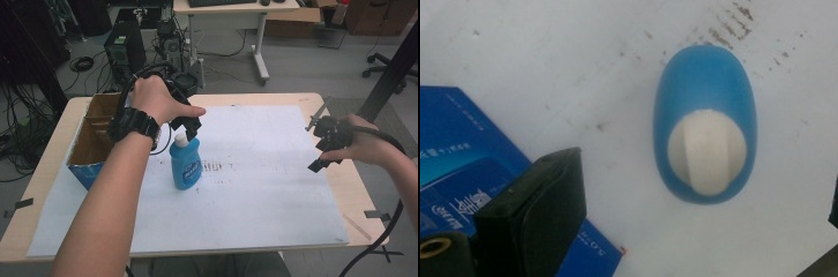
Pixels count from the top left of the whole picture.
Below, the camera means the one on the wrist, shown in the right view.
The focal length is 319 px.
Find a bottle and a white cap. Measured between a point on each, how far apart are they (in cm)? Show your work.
Bottle: at (705, 124), depth ≈ 12.7 cm
White cap: at (705, 150), depth ≈ 12.4 cm
Difference across the image ≈ 1.0 cm
Depth difference = 12.7 - 12.4 = 0.3 cm
Distance = sqrt(difference across the image^2 + depth difference^2) = sqrt(1.0^2 + 0.3^2) = 1.0 cm
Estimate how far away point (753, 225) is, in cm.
33.1
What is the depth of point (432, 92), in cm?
28.5
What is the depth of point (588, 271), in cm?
27.9
